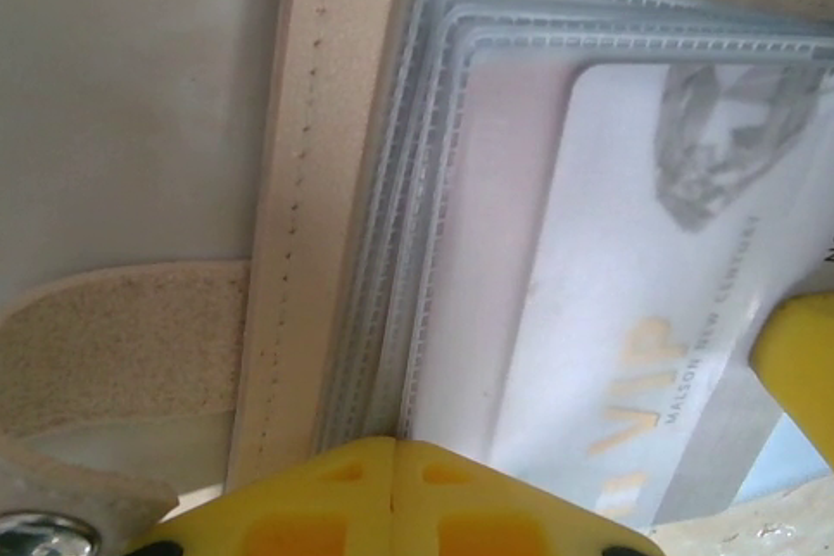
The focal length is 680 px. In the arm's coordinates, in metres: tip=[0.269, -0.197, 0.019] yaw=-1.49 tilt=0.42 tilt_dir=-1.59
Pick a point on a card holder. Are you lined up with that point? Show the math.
Card holder: pixel (315, 133)
Spot straight below the gripper: (369, 433)
Error right in the image ≈ -0.007 m
Error up in the image ≈ 0.049 m
Image right, in the arm's axes = (cos(yaw), sin(yaw)) = (cos(-1.49), sin(-1.49)) = (0.081, -0.997)
Image up, in the arm's axes = (-sin(yaw), cos(yaw)) = (0.997, 0.081)
Move = error right × image right + error up × image up = -0.007 × (0.081, -0.997) + 0.049 × (0.997, 0.081) = (0.048, 0.011) m
New position = tip + move = (0.269, -0.197) + (0.048, 0.011) = (0.317, -0.186) m
Length of the move = √(0.048² + 0.011²) = 0.049 m
Lined up (within 0.02 m)? 0.049 ≥ 0.02, so no
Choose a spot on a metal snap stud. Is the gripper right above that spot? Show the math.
Metal snap stud: pixel (38, 544)
Spot straight below the gripper: (369, 433)
Error right in the image ≈ -0.041 m
Error up in the image ≈ 0.019 m (as if seen from straight overhead; perspective puts the point's pixel below the landing spot)
Image right, in the arm's axes = (cos(yaw), sin(yaw)) = (cos(-1.49), sin(-1.49)) = (0.081, -0.997)
Image up, in the arm's axes = (-sin(yaw), cos(yaw)) = (0.997, 0.081)
Move = error right × image right + error up × image up = -0.041 × (0.081, -0.997) + 0.019 × (0.997, 0.081) = (0.016, 0.042) m
New position = tip + move = (0.269, -0.197) + (0.016, 0.042) = (0.285, -0.155) m
Length of the move = √(0.016² + 0.042²) = 0.045 m
Lined up (within 0.02 m)? 0.045 ≥ 0.02, so no
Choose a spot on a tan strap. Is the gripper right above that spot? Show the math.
Tan strap: pixel (87, 349)
Spot straight below the gripper: (369, 433)
Error right in the image ≈ -0.034 m
Error up in the image ≈ 0.027 m
Image right, in the arm's axes = (cos(yaw), sin(yaw)) = (cos(-1.49), sin(-1.49)) = (0.081, -0.997)
Image up, in the arm's axes = (-sin(yaw), cos(yaw)) = (0.997, 0.081)
Move = error right × image right + error up × image up = -0.034 × (0.081, -0.997) + 0.027 × (0.997, 0.081) = (0.024, 0.036) m
New position = tip + move = (0.269, -0.197) + (0.024, 0.036) = (0.293, -0.161) m
Length of the move = √(0.024² + 0.036²) = 0.043 m
Lined up (within 0.02 m)? 0.043 ≥ 0.02, so no
